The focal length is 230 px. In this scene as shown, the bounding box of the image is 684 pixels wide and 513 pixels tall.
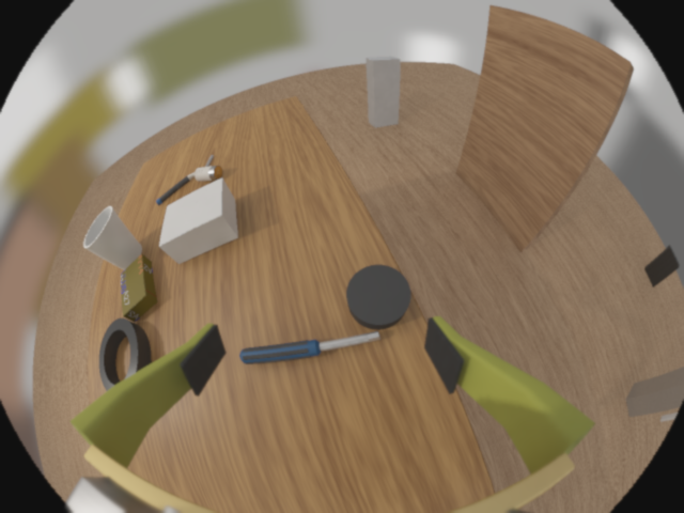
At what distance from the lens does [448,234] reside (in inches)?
46.53

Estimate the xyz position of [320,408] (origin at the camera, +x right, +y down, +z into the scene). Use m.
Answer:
(-0.019, 0.132, 0.169)

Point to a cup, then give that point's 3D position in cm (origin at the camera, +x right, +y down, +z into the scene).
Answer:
(112, 239), at (-34.0, -2.5, 22.0)

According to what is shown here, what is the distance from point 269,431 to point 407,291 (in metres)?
0.181

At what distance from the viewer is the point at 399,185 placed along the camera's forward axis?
1411 millimetres

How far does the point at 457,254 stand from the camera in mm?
1111

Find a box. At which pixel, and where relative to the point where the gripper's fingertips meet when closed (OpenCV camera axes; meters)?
[199,222], offset (-0.160, -0.077, 0.140)

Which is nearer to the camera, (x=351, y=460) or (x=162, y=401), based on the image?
(x=162, y=401)

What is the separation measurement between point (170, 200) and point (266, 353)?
1.199ft

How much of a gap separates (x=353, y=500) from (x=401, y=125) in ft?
7.557

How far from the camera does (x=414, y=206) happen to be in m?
1.305

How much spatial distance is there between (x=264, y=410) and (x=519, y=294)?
50.22 inches

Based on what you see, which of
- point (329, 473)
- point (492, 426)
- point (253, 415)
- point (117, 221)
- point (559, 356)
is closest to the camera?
point (329, 473)

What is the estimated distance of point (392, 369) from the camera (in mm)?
182

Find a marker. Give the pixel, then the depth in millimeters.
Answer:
(174, 189), 351 millimeters

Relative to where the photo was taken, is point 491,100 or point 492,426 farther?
point 491,100

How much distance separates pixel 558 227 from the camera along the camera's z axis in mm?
1131

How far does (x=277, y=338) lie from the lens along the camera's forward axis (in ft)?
0.676

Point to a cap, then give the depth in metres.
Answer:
[377,296], 0.199 metres

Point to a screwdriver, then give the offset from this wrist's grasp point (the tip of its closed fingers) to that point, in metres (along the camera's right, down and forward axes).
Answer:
(299, 348), offset (-0.027, 0.042, 0.089)

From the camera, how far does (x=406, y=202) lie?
1.327 meters

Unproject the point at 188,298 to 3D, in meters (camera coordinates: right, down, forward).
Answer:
(-0.188, 0.052, 0.236)

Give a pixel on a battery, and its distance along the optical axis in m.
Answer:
(208,173), 0.334 m
